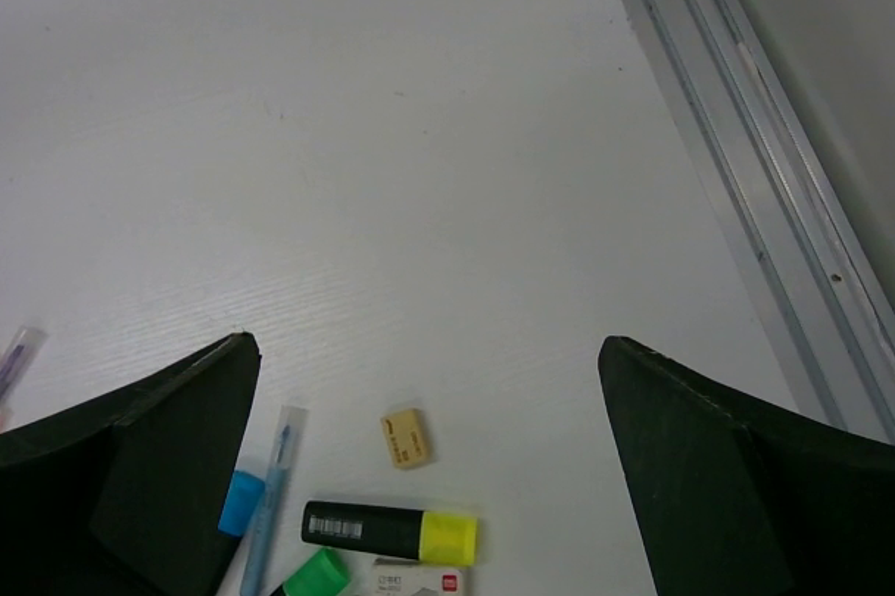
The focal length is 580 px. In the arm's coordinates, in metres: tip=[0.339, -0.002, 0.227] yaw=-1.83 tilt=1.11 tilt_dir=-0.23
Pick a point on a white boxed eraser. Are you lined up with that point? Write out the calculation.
White boxed eraser: at (418, 592)
Going straight down, the gripper lands at: (457, 390)
Gap right in the image ≈ -0.024 m
Gap up in the image ≈ -0.114 m
Image right, in the arm's axes = (cos(yaw), sin(yaw)) = (cos(-1.83), sin(-1.83)) = (-0.256, -0.967)
Image up, in the arm's axes = (-sin(yaw), cos(yaw)) = (0.967, -0.256)
Move = gap right * image right + gap up * image up = -0.024 * (-0.256, -0.967) + (-0.114) * (0.967, -0.256) = (-0.104, 0.052) m
Target = tip + move = (0.339, -0.002) + (-0.104, 0.052) = (0.235, 0.050) m
Length of the move = sqrt((-0.104)^2 + 0.052^2) = 0.116 m
Lined up (within 0.02 m)? 0.116 >= 0.02, so no
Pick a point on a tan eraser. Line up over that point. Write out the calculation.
Tan eraser: at (408, 437)
Going straight down, the gripper lands at: (457, 390)
Gap right in the image ≈ -0.030 m
Gap up in the image ≈ -0.029 m
Image right, in the arm's axes = (cos(yaw), sin(yaw)) = (cos(-1.83), sin(-1.83)) = (-0.256, -0.967)
Image up, in the arm's axes = (-sin(yaw), cos(yaw)) = (0.967, -0.256)
Move = gap right * image right + gap up * image up = -0.030 * (-0.256, -0.967) + (-0.029) * (0.967, -0.256) = (-0.020, 0.036) m
Target = tip + move = (0.339, -0.002) + (-0.020, 0.036) = (0.319, 0.034) m
Length of the move = sqrt((-0.020)^2 + 0.036^2) = 0.041 m
Already lined up (within 0.02 m)? 0.041 >= 0.02, so no
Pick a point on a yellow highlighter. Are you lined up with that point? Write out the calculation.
Yellow highlighter: at (387, 529)
Going straight down, the gripper lands at: (457, 390)
Gap right in the image ≈ -0.042 m
Gap up in the image ≈ -0.080 m
Image right, in the arm's axes = (cos(yaw), sin(yaw)) = (cos(-1.83), sin(-1.83)) = (-0.256, -0.967)
Image up, in the arm's axes = (-sin(yaw), cos(yaw)) = (0.967, -0.256)
Move = gap right * image right + gap up * image up = -0.042 * (-0.256, -0.967) + (-0.080) * (0.967, -0.256) = (-0.067, 0.061) m
Target = tip + move = (0.339, -0.002) + (-0.067, 0.061) = (0.272, 0.059) m
Length of the move = sqrt((-0.067)^2 + 0.061^2) = 0.091 m
Lined up (within 0.02 m)? 0.091 >= 0.02, so no
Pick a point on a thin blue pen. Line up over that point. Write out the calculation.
Thin blue pen: at (270, 506)
Going straight down, the gripper lands at: (457, 390)
Gap right in the image ≈ -0.115 m
Gap up in the image ≈ -0.070 m
Image right, in the arm's axes = (cos(yaw), sin(yaw)) = (cos(-1.83), sin(-1.83)) = (-0.256, -0.967)
Image up, in the arm's axes = (-sin(yaw), cos(yaw)) = (0.967, -0.256)
Move = gap right * image right + gap up * image up = -0.115 * (-0.256, -0.967) + (-0.070) * (0.967, -0.256) = (-0.038, 0.129) m
Target = tip + move = (0.339, -0.002) + (-0.038, 0.129) = (0.301, 0.127) m
Length of the move = sqrt((-0.038)^2 + 0.129^2) = 0.134 m
Already lined up (within 0.02 m)? 0.134 >= 0.02, so no
